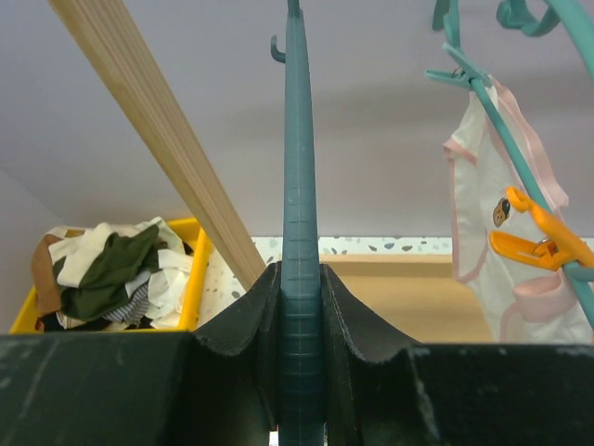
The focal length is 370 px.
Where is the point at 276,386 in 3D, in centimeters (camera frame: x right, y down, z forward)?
(-0.8, 4.2, 9.8)

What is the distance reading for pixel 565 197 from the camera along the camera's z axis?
255 millimetres

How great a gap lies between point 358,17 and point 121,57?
0.258 meters

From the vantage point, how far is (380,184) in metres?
0.588

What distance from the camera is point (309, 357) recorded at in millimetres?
105

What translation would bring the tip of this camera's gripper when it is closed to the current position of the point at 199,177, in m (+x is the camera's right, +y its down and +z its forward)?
(-0.098, -0.066, 0.194)

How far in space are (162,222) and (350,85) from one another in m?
0.468

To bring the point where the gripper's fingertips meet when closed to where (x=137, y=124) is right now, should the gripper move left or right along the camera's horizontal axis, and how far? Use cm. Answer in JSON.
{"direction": "left", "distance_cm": 12.7}

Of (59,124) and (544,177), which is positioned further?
(59,124)

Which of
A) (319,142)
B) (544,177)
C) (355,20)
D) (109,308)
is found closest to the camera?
(544,177)

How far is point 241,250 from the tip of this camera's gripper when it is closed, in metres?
0.292

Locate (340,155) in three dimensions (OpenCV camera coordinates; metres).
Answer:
(0.054, -0.110, 0.554)

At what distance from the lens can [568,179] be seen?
511 mm

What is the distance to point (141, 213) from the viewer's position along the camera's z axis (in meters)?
0.779

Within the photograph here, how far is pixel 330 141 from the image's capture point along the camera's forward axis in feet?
1.762

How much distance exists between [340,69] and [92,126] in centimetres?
42.5

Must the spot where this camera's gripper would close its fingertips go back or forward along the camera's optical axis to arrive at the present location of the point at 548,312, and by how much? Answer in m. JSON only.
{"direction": "forward", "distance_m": 0.028}

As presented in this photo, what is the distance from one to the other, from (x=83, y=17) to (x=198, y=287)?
1.717 ft

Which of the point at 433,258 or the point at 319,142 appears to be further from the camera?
the point at 433,258

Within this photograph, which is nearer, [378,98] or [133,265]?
[378,98]

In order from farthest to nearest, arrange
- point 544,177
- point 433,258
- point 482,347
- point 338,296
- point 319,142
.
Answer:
point 433,258 > point 319,142 > point 544,177 > point 338,296 > point 482,347

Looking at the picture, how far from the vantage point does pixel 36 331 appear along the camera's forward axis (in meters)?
0.711

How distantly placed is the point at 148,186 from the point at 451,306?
23.12 inches

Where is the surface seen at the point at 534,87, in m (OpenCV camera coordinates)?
(0.263, -0.161, 0.413)

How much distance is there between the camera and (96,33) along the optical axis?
231 millimetres

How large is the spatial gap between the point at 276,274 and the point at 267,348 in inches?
1.99

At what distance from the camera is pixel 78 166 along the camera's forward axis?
689 mm
